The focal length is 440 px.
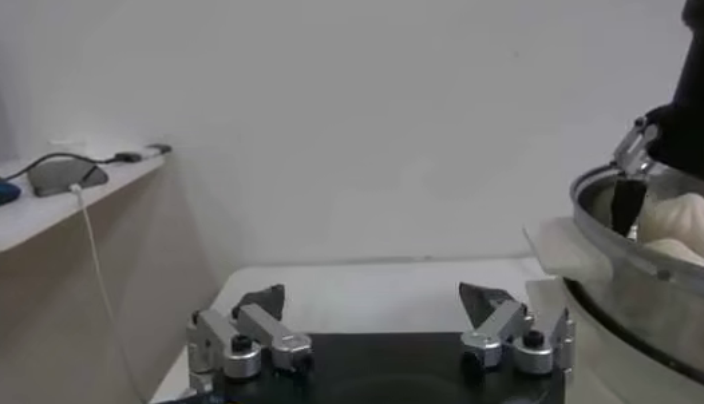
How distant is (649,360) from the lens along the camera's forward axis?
0.28 metres

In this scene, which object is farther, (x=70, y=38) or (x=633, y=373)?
(x=70, y=38)

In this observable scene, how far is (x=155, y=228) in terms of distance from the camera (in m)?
0.76

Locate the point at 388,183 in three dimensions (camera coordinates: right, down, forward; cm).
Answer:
(5.9, -2.9, 70.7)

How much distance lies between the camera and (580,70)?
2.059ft

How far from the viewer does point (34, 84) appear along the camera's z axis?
0.70m

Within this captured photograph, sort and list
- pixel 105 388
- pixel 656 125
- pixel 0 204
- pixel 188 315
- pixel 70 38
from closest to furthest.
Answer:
pixel 656 125
pixel 0 204
pixel 70 38
pixel 188 315
pixel 105 388

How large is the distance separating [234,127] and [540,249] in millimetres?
510

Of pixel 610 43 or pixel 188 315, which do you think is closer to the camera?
pixel 610 43

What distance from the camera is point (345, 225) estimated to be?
736 mm

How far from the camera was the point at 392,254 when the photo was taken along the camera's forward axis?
74.8 cm

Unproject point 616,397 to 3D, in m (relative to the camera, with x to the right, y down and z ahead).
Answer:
(0.195, 0.144, 0.326)

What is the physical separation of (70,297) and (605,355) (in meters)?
0.87

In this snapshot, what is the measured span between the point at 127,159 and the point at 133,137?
7.7cm

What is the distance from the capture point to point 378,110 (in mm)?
669

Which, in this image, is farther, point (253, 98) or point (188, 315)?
point (188, 315)

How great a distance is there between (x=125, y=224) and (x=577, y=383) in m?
0.71

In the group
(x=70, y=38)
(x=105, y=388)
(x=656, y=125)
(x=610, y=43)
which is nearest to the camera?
(x=656, y=125)

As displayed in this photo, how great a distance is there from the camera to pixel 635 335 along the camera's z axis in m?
0.30

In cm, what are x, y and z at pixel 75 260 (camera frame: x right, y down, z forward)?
(-50.0, 10.5, 79.1)

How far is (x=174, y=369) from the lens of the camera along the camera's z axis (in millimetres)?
539

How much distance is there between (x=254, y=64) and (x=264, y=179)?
0.18 meters

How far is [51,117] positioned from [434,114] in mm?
622
